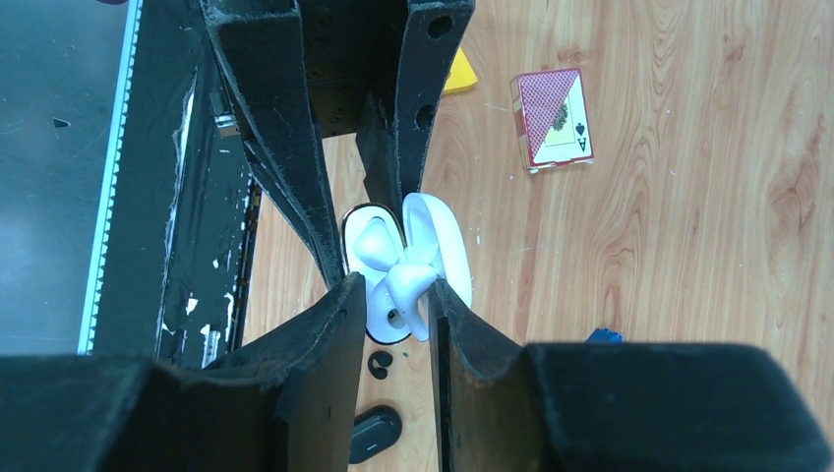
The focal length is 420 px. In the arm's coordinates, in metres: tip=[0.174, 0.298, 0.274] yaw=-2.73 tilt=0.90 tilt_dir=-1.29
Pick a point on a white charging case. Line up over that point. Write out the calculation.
White charging case: pixel (400, 261)
Spot straight below the gripper: (368, 257)
Gap right in the image ≈ 0.002 m
Gap up in the image ≈ 0.008 m
Image right, in the arm's axes = (cos(yaw), sin(yaw)) = (cos(-2.73), sin(-2.73)) = (-0.916, -0.400)
Image up, in the arm's axes = (-sin(yaw), cos(yaw)) = (0.400, -0.916)
Move = gap right × image right + gap up × image up = 0.002 × (-0.916, -0.400) + 0.008 × (0.400, -0.916) = (0.001, -0.008) m
New position = tip + move = (0.174, 0.298) + (0.001, -0.008) = (0.175, 0.290) m
Distance to move = √(0.001² + (-0.008)²) = 0.008 m
Already lined up (within 0.02 m)? 0.008 < 0.02, so yes
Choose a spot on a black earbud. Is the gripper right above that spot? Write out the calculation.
Black earbud: pixel (381, 356)
Spot straight below the gripper: (368, 257)
Gap right in the image ≈ 0.011 m
Gap up in the image ≈ -0.095 m
Image right, in the arm's axes = (cos(yaw), sin(yaw)) = (cos(-2.73), sin(-2.73)) = (-0.916, -0.400)
Image up, in the arm's axes = (-sin(yaw), cos(yaw)) = (0.400, -0.916)
Move = gap right × image right + gap up × image up = 0.011 × (-0.916, -0.400) + (-0.095) × (0.400, -0.916) = (-0.048, 0.083) m
New position = tip + move = (0.174, 0.298) + (-0.048, 0.083) = (0.126, 0.381) m
Distance to move = √((-0.048)² + 0.083²) = 0.096 m
Lined up (within 0.02 m)? 0.096 ≥ 0.02, so no
